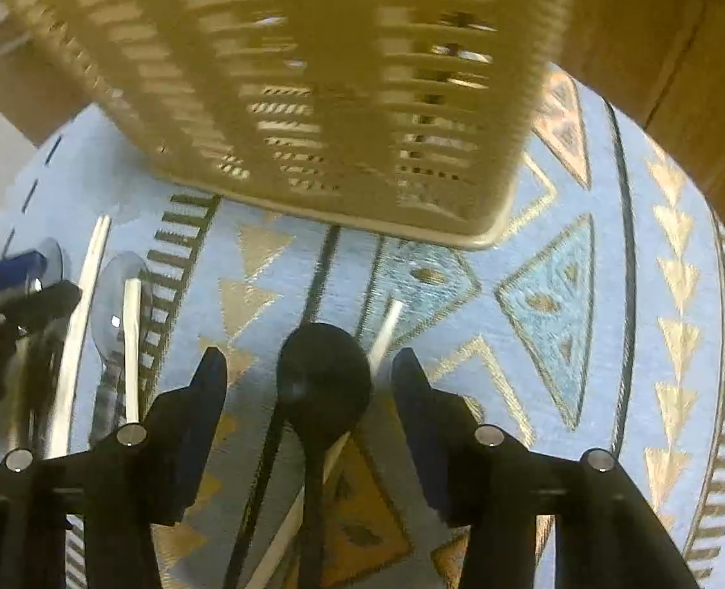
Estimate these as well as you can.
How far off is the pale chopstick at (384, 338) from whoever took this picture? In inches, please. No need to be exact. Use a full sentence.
Relative to the camera, the pale chopstick at (384, 338) sits at a depth of 6 inches.
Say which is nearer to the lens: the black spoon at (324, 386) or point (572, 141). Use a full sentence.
Of the black spoon at (324, 386) and point (572, 141), the camera is closer to the black spoon at (324, 386).
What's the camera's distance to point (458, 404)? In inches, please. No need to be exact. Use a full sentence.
Point (458, 404) is at a depth of 4 inches.
